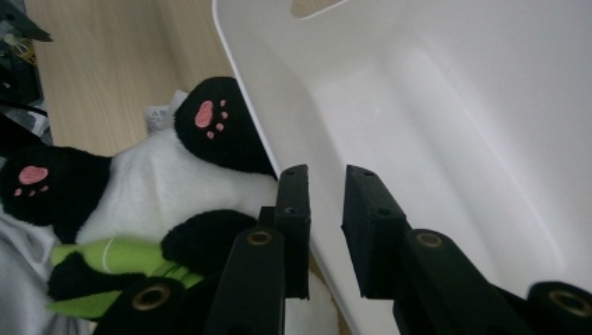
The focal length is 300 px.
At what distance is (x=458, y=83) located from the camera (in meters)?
0.244

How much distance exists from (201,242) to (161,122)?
0.613 feet

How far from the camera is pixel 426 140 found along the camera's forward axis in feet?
0.809

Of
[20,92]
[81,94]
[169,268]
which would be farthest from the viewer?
[20,92]

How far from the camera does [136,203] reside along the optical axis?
0.165m

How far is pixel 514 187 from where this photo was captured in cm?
22.8

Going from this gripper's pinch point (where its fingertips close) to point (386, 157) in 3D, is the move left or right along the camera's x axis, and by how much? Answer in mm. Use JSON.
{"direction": "right", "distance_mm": 66}

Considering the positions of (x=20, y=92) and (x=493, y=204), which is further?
(x=20, y=92)

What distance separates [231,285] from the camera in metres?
0.056

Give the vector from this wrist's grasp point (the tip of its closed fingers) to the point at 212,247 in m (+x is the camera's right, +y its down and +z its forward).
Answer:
(-0.049, 0.031, 0.037)

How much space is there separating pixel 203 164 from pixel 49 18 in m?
0.321

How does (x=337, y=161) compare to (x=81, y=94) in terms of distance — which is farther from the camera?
(x=81, y=94)

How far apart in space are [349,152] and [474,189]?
10.0cm

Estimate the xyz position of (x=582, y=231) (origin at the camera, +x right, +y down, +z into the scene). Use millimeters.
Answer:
(198, 43, 207)

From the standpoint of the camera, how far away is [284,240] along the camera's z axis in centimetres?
7.6

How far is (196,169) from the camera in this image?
0.559 ft

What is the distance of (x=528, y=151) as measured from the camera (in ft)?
0.724

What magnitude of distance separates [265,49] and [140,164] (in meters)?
0.113

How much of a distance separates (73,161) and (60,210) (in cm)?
2.8

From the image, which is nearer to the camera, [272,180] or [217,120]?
[217,120]

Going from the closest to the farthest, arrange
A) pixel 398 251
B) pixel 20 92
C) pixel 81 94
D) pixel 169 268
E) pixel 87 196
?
pixel 398 251 → pixel 169 268 → pixel 87 196 → pixel 81 94 → pixel 20 92

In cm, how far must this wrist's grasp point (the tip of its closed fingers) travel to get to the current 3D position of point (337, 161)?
14.1

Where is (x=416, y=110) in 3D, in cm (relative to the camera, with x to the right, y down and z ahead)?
(10.1, -4.8, 25.1)

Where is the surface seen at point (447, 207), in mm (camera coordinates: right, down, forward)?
(120, 30, 236)

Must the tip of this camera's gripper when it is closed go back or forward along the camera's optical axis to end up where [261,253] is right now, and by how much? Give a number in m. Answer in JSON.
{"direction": "back", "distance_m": 0.047}

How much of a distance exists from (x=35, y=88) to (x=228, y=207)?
51.73 inches

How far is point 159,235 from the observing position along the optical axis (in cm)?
15.9
